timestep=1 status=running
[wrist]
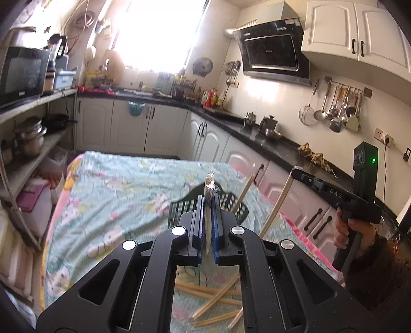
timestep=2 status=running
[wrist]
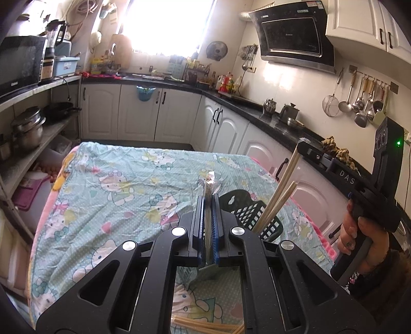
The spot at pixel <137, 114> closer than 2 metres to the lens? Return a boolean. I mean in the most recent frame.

True

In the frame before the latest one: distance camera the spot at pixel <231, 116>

Roughly 1.405 metres from the viewpoint.

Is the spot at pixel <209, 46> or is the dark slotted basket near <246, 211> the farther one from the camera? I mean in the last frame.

I'd go with the spot at pixel <209, 46>.

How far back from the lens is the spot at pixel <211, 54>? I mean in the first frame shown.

1.948 metres or so.

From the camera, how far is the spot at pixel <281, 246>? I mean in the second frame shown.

Around 0.063 metres.

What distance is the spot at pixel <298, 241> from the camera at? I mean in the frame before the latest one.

The camera is 0.445 metres from the spot at pixel <298, 241>.

